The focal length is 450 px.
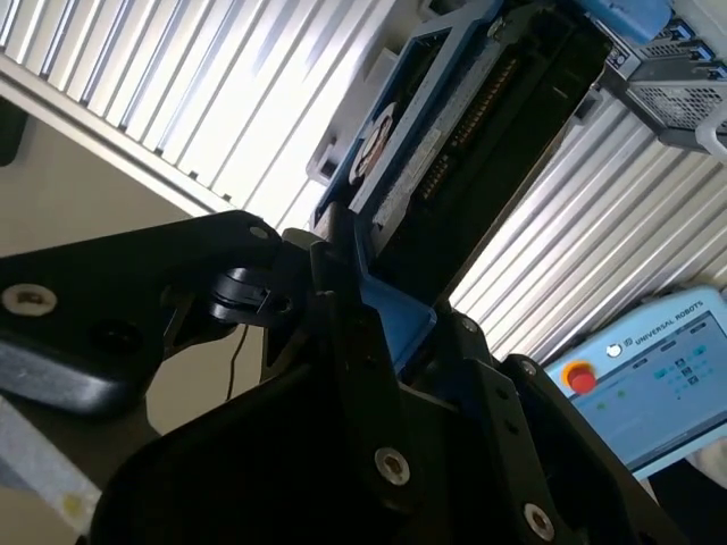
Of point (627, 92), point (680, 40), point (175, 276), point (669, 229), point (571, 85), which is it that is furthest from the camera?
point (669, 229)

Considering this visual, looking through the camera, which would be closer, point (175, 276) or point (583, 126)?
point (175, 276)

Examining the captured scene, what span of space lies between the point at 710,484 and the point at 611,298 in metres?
0.669

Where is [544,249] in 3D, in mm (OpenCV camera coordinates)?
(202, -25, 497)

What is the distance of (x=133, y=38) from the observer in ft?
1.367

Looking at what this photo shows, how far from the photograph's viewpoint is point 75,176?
1313 millimetres

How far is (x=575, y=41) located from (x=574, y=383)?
18.55 inches

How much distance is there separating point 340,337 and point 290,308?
3.0cm

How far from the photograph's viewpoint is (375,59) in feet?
1.376

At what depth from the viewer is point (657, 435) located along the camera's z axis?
56.1 cm

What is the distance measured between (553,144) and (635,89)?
1.253ft

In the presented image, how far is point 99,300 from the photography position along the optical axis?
0.072m

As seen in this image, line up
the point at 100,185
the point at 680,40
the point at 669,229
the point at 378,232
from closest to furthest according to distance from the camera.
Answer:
the point at 378,232
the point at 680,40
the point at 669,229
the point at 100,185

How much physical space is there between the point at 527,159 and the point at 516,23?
3.6cm

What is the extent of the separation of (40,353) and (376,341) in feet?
0.182

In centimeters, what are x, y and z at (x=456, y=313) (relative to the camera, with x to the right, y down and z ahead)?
(2.6, 1.2, 12.7)

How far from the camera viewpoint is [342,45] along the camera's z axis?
1.368 feet

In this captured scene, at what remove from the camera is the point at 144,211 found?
4.418 ft

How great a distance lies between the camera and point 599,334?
51.1 cm

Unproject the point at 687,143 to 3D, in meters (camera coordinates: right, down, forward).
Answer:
(0.299, -0.118, 0.409)

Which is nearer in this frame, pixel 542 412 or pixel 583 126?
pixel 542 412

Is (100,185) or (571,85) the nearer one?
(571,85)

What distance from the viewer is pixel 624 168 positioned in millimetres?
462
